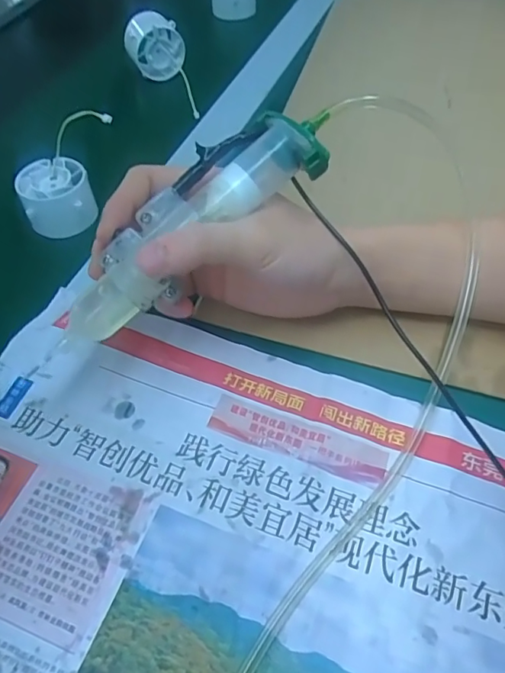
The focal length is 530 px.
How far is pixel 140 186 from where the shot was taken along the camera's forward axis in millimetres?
283

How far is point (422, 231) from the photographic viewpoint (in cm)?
31.2

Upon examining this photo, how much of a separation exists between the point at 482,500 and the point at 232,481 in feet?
0.425

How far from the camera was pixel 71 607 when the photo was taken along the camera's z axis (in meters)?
0.241

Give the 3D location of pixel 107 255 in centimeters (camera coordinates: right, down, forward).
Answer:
(-7.4, -4.1, 26.9)

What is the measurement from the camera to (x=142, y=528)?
26.1 centimetres

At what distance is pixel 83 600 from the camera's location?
0.242 meters

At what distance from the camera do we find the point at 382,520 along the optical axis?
26.6 cm

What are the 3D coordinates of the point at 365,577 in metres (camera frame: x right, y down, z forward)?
(0.053, 0.114, 0.251)

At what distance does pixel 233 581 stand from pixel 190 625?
2.6 centimetres

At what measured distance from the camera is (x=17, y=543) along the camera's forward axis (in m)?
0.256

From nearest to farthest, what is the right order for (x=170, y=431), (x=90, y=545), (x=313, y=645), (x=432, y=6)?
(x=313, y=645), (x=90, y=545), (x=170, y=431), (x=432, y=6)

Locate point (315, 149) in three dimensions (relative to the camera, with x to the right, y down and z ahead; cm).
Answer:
(3.1, -9.1, 25.6)

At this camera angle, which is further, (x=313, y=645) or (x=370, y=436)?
(x=370, y=436)

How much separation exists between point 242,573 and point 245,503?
3.3 cm

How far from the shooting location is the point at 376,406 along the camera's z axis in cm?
30.5

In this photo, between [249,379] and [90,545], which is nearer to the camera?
[90,545]

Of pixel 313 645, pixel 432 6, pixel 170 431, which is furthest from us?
pixel 432 6

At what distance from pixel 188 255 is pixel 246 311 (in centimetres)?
9.0

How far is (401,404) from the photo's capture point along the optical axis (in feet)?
1.000

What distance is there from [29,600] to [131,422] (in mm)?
97

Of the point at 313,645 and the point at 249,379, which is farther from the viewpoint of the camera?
the point at 249,379
